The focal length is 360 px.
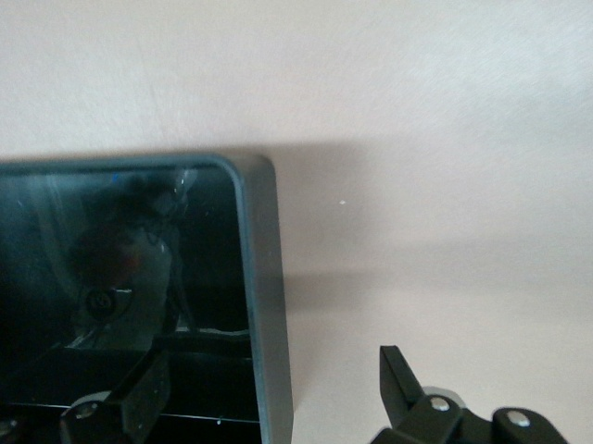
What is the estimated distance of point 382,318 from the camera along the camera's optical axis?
0.258m

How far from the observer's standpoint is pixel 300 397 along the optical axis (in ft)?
0.937

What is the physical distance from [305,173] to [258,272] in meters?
0.098

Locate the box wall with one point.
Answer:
[264,297]

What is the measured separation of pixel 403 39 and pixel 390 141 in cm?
5.8

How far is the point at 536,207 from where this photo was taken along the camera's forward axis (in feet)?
0.726

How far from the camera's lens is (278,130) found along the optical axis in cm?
23.1

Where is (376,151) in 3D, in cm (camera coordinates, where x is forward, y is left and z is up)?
(22.6, -4.9, 4.6)

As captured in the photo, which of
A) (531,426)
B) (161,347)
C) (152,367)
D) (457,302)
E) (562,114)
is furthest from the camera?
(161,347)

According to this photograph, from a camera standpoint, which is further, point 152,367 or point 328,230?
point 328,230

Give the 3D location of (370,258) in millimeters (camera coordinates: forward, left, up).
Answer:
(247, -49, -24)

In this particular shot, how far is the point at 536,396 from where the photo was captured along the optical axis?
0.256 meters

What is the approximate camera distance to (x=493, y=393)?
0.261m

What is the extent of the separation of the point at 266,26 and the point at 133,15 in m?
0.085

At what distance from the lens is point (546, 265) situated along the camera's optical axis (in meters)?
0.230

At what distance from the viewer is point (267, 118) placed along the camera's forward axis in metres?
0.230

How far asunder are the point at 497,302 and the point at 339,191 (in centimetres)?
13.2

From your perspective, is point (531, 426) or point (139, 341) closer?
point (531, 426)
